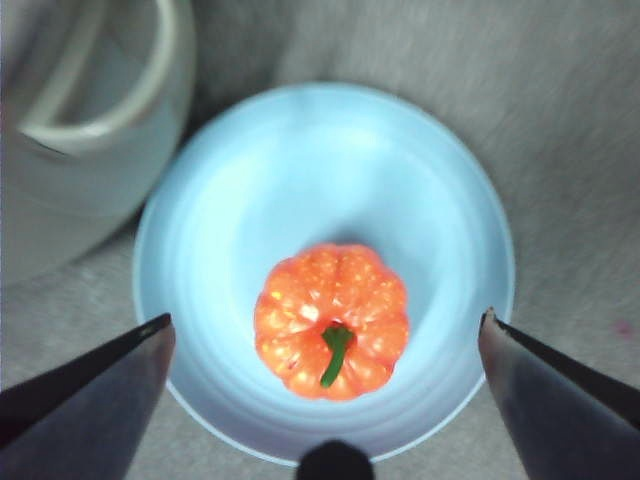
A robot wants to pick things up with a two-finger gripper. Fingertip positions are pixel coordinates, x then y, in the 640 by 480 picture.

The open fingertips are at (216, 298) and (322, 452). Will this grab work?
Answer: No

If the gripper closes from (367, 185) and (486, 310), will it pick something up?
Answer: No

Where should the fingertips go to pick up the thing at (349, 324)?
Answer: [[241, 301], [421, 343]]

